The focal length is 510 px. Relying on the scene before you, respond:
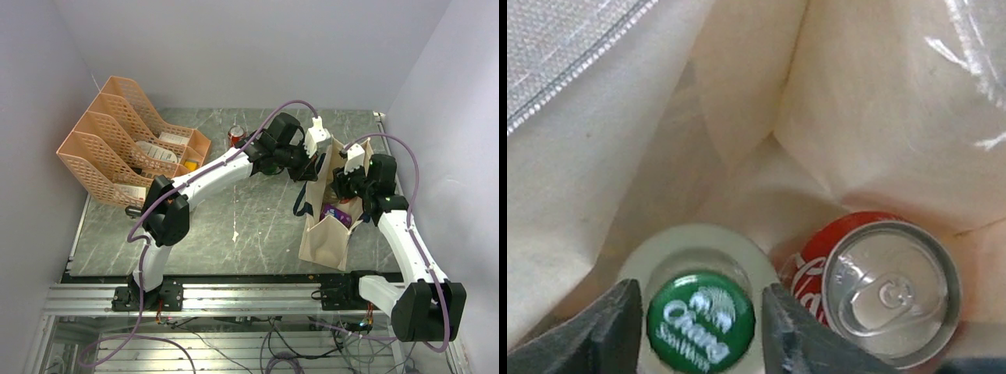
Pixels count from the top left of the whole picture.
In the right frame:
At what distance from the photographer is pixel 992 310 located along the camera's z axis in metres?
0.18

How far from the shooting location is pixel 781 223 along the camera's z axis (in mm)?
289

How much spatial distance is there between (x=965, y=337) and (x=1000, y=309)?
0.02m

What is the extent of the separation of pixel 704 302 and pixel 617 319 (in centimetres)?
2.4

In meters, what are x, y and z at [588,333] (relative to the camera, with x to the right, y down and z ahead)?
(-0.033, 0.028, 0.096)

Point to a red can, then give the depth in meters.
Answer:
[888, 292], 0.189 meters

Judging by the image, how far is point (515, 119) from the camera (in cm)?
8.6

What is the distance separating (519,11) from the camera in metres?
0.07

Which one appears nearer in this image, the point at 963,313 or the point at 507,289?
the point at 507,289

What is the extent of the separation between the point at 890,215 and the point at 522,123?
14.7 centimetres

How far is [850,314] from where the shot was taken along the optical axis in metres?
0.18

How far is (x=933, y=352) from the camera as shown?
18.6 cm

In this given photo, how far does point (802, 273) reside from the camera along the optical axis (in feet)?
0.64

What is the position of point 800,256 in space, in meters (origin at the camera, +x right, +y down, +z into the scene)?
(0.017, 0.027, 0.201)

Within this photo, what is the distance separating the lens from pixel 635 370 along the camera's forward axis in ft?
0.45

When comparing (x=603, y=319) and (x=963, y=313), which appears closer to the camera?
(x=603, y=319)

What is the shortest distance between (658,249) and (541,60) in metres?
0.08

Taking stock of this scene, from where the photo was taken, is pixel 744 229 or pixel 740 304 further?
pixel 744 229

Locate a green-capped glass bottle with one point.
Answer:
(702, 322)
